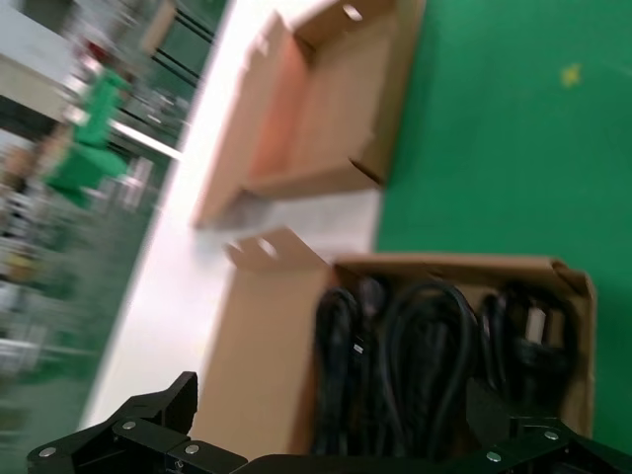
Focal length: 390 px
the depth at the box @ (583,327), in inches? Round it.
That's 9in.

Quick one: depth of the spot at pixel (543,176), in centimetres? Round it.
About 28cm.

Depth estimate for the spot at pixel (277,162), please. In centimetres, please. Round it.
50cm from the camera.

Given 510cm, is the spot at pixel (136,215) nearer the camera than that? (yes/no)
yes

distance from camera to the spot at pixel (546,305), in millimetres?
Somewhere near 231mm.

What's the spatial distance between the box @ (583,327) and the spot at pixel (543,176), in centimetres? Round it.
approx 11cm

